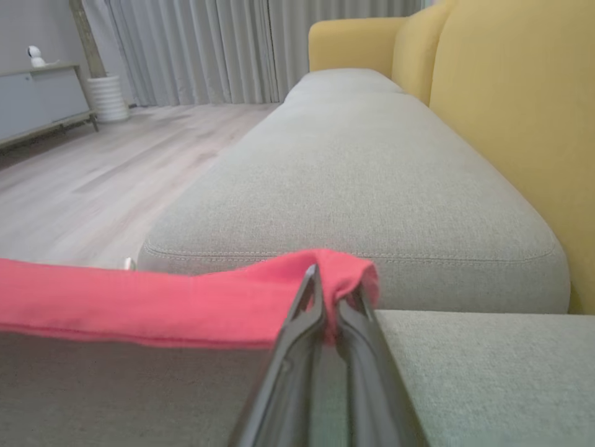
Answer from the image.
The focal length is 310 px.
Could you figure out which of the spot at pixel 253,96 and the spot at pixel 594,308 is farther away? the spot at pixel 253,96
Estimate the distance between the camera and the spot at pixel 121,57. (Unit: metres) 3.40 m
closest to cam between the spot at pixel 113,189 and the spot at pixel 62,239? the spot at pixel 62,239
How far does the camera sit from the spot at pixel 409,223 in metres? 0.35 m
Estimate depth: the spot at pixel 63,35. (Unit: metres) 2.71 m
